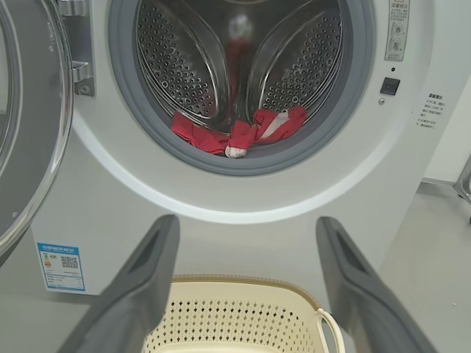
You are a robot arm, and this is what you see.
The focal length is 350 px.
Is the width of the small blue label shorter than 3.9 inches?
Yes

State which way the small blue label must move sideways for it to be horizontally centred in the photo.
Right

